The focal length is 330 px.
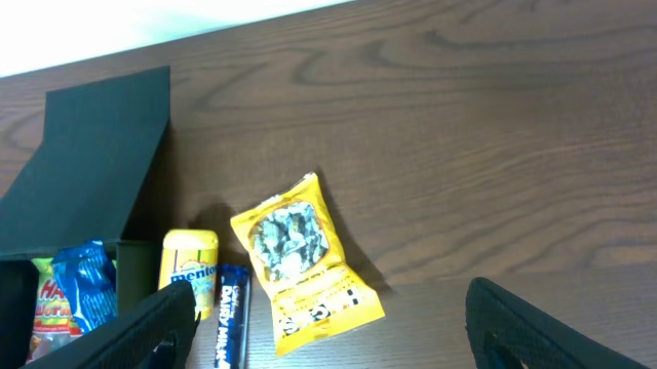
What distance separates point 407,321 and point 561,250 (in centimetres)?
16.9

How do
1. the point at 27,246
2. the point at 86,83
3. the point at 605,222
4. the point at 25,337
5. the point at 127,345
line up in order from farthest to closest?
the point at 86,83 → the point at 25,337 → the point at 27,246 → the point at 605,222 → the point at 127,345

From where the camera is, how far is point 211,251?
360mm

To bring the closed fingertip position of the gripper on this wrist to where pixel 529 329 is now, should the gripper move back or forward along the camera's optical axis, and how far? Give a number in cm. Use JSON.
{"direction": "back", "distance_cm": 3.1}

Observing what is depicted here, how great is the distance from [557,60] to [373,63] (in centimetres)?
20.3

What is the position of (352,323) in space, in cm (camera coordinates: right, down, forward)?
(2.7, 13.9, 32.7)

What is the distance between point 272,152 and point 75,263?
0.770 ft

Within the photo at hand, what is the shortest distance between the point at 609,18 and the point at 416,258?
0.34 meters

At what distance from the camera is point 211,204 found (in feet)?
1.34

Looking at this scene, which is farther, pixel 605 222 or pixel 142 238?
pixel 142 238

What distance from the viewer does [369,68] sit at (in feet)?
1.33

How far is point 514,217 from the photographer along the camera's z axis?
13.51 inches

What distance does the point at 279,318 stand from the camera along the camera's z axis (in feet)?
1.11

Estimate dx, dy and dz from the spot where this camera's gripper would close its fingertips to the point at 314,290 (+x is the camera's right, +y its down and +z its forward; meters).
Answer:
(-0.011, 0.073, 0.239)

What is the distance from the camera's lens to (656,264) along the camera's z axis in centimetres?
31.3

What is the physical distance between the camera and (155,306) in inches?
3.04

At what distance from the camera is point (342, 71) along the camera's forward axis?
410 millimetres

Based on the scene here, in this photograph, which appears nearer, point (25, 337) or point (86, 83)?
point (25, 337)

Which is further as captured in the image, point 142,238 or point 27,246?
point 142,238

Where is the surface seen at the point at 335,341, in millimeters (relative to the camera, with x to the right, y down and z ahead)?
(10, 169, 352)

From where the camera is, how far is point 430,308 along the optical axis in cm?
34.2

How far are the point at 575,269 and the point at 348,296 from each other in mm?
225

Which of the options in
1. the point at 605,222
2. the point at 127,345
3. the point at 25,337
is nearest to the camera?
the point at 127,345

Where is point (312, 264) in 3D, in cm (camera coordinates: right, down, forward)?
(-1.3, 8.3, 33.9)

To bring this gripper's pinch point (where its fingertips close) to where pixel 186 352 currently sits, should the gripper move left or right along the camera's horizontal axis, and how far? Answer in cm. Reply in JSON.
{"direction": "left", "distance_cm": 3.9}

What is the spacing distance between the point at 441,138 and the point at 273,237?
0.706ft

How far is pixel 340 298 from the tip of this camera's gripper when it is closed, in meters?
0.25
